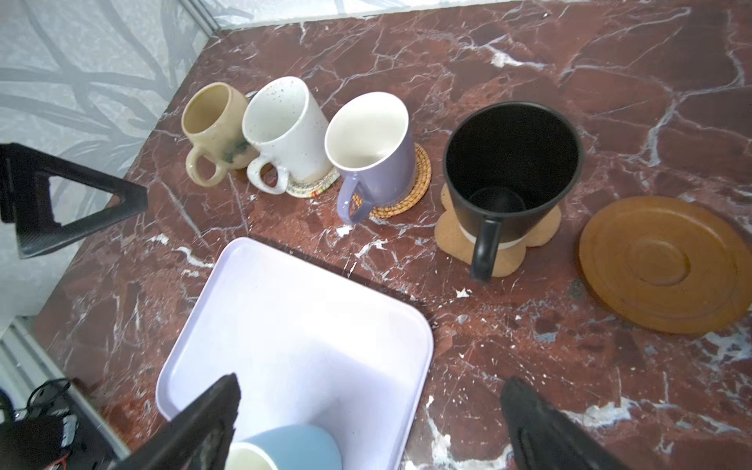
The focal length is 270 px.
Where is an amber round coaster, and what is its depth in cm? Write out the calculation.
Position in the image: (664, 260)
Opposite edges: (665, 197), (665, 331)
Size in the image = 331 - 197 = 134 px
Physical size ≈ 10.9 cm
Distance = focal length * physical size / size in the image = 270 * 10.9 / 134 = 22.0 cm
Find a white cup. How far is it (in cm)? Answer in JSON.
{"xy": [296, 145], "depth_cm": 30.1}
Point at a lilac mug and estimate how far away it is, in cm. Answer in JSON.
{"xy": [369, 145], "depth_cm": 32.4}
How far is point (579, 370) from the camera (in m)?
0.22
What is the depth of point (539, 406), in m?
0.07
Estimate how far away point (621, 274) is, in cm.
22.5
